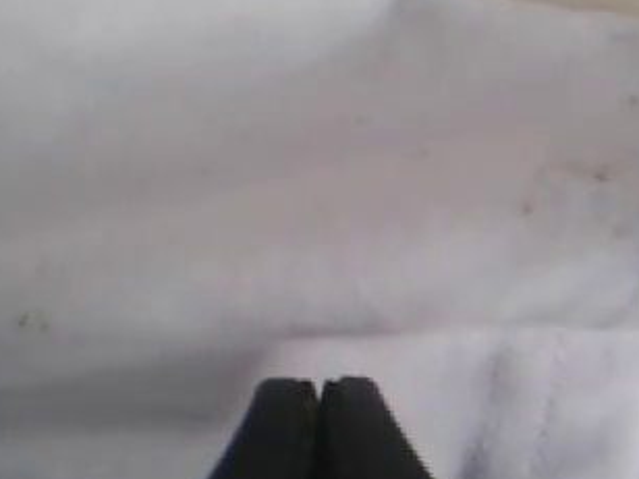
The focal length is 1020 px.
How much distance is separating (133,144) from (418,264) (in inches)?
1.73

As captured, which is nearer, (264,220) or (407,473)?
(407,473)

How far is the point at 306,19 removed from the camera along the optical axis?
0.14 metres

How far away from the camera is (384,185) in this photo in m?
0.14

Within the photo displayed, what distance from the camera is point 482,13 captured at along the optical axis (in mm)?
137

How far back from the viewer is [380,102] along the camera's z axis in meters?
0.14

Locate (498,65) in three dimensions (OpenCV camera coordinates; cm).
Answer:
(2.4, -2.4, 13.7)

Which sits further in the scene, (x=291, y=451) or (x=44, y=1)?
(x=44, y=1)

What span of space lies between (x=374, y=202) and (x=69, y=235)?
45mm

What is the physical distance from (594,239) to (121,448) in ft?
0.24

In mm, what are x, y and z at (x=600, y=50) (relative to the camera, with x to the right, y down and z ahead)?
(37, -25, 135)

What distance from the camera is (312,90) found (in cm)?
14.2

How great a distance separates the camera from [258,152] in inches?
5.69

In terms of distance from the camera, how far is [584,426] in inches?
5.52

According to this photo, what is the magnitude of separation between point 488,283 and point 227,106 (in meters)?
0.04

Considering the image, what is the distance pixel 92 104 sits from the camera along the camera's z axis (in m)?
0.15

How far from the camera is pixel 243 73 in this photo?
0.470ft

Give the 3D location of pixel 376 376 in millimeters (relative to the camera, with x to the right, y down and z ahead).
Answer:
(8, 19, 145)

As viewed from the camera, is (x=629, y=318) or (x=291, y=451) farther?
(x=629, y=318)
